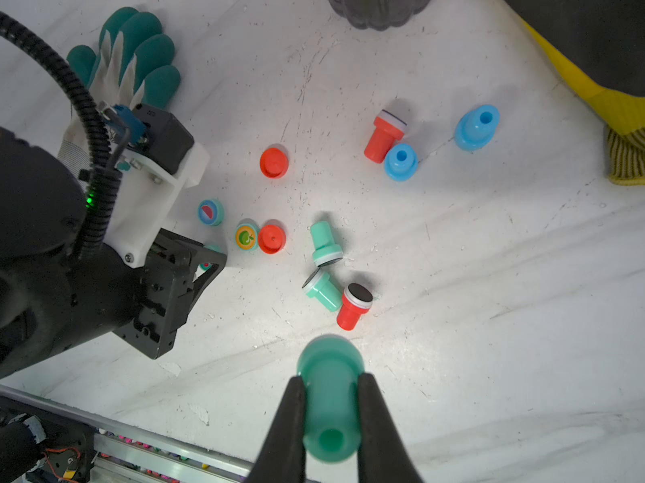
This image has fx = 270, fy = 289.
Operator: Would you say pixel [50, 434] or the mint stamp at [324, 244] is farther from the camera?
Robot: Farther: pixel [50, 434]
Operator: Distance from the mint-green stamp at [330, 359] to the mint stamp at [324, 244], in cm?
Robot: Roughly 14.4cm in a straight line.
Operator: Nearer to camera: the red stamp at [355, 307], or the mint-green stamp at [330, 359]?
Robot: The mint-green stamp, I think.
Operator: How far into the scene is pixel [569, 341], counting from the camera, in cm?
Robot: The depth is 20.5cm.
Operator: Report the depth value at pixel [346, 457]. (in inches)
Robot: It's 3.0in away.
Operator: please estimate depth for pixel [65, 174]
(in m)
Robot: About 0.104m from the camera.
